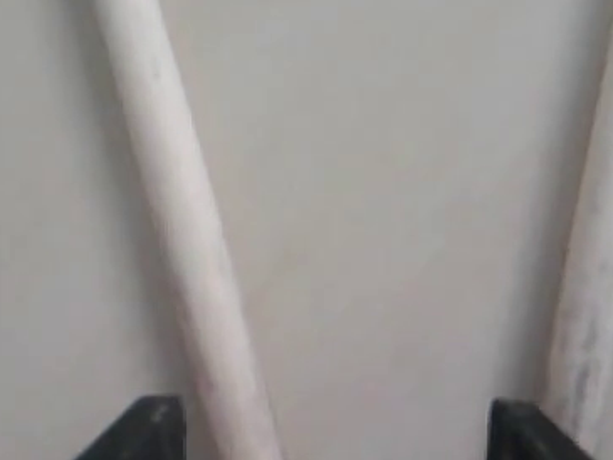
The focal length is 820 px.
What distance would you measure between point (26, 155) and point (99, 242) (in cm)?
2.8

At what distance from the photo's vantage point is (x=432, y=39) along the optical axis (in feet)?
0.63

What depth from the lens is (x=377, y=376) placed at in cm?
18.2

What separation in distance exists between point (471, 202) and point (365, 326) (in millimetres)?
37

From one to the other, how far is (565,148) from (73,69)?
0.12 m

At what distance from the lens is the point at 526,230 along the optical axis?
0.18 m

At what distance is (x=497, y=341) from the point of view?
0.18 m

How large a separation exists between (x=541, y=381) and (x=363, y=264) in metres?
0.05

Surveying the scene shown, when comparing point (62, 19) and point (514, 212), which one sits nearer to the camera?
point (514, 212)

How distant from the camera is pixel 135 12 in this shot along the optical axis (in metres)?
0.20

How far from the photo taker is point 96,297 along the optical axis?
0.19 meters

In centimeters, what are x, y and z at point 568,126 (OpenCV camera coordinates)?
(5.9, -2.3, 18.5)

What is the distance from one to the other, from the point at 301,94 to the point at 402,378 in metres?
0.07

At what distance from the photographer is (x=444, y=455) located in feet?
0.58

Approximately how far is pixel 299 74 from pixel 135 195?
1.89 inches

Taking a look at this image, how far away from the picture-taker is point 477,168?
186 mm

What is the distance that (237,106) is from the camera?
0.641ft

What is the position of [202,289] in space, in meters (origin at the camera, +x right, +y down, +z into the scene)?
(-0.024, 0.014, 0.189)

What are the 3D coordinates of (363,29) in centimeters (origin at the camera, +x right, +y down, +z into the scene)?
(1.3, -4.7, 19.4)
